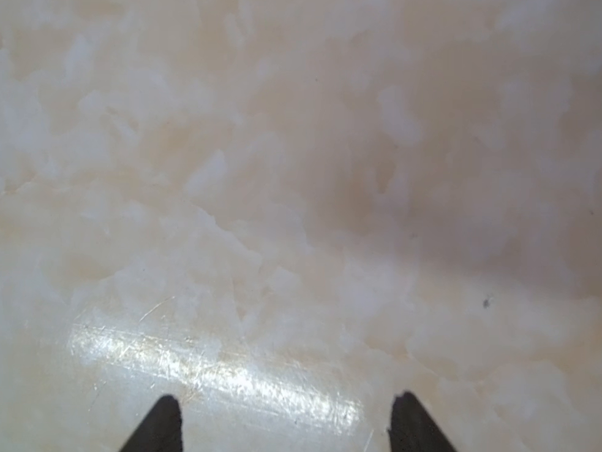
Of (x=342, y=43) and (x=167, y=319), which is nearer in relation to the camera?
(x=342, y=43)

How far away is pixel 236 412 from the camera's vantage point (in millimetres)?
193

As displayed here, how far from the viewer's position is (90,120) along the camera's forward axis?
0.186m

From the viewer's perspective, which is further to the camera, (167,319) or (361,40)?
(167,319)

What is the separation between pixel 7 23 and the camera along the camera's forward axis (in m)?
0.185

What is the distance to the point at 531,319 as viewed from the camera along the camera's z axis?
0.578 feet

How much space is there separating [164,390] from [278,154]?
0.115 m

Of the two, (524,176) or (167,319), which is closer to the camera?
(524,176)

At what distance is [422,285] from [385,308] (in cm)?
1.8

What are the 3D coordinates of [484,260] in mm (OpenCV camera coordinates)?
(75, 13, 175)

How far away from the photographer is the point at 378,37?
0.170 meters

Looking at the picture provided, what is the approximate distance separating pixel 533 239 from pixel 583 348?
1.76 inches

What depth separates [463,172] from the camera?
17.2 cm

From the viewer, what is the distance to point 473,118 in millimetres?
170

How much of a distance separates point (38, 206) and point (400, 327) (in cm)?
17.6

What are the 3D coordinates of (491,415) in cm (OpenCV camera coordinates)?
(7.8, 7.2, 18.2)

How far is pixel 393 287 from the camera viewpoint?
0.591ft

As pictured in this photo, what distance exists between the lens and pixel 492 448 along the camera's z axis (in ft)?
0.601

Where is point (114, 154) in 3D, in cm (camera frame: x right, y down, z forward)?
(-8.7, -3.1, 18.6)

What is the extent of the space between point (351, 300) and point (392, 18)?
0.372 feet

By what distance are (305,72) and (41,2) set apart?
132 millimetres
